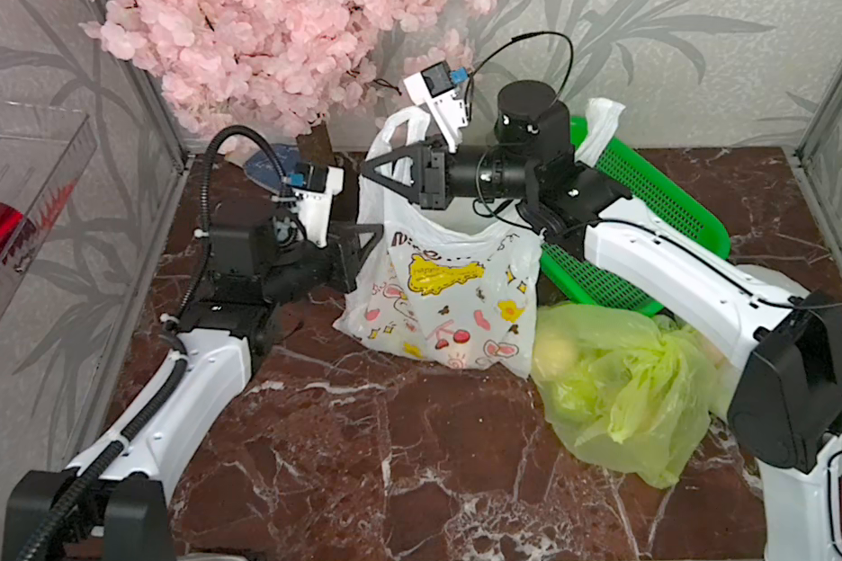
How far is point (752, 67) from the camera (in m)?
1.14
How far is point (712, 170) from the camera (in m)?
1.21
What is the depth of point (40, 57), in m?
0.89
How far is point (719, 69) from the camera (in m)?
1.15
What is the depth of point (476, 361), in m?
0.91
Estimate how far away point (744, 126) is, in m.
1.24
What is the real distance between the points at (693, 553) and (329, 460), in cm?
46.8
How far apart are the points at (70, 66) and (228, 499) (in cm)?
64.7
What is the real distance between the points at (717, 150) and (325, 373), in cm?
81.4
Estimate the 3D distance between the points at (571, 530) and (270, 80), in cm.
67.2
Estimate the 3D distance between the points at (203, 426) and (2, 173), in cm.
45.8
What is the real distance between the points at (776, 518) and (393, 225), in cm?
48.1
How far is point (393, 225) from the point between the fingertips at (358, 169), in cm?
8.2
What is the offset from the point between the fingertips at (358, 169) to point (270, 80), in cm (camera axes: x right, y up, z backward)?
-12.5, 11.6, -9.8
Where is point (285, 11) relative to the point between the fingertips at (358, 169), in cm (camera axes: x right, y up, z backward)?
-9.6, 19.1, -6.2
